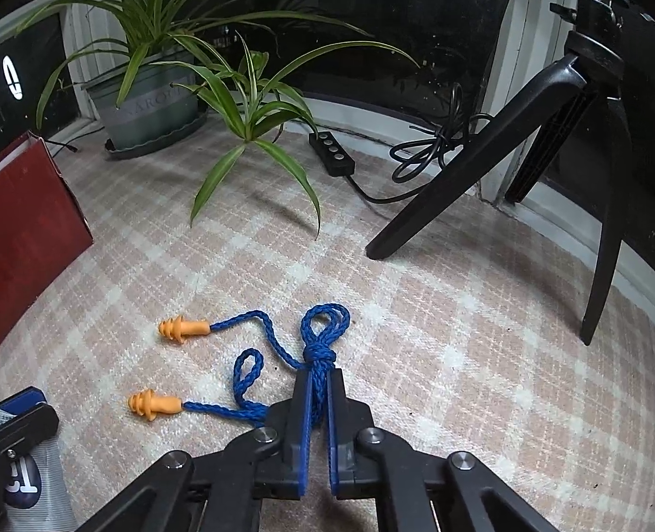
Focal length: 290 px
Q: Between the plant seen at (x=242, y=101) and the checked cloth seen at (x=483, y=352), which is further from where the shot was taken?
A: The plant
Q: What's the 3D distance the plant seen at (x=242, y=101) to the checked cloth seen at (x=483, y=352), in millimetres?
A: Approx. 211 millimetres
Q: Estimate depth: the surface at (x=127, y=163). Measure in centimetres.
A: Approx. 26.7 centimetres
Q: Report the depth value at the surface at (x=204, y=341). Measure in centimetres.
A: Approx. 13.3 centimetres
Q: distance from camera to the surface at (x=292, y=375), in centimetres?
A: Approx. 12.6 centimetres
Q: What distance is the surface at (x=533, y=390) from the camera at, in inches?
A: Approx. 4.8 inches
